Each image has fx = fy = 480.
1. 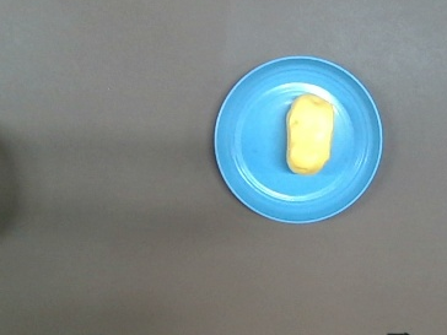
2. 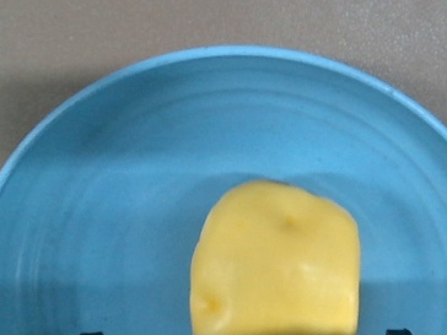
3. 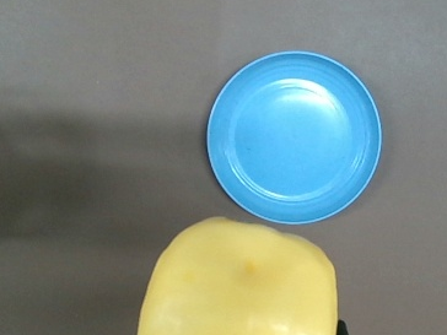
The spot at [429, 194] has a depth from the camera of 22 inches.
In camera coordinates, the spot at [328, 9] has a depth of 21 inches.
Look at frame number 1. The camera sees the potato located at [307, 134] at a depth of 21 inches.
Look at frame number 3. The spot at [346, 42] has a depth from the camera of 21 inches.
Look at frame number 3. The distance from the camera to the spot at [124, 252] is 24 inches.
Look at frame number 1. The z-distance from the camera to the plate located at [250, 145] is 23 inches.
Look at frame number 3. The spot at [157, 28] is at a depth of 22 inches.
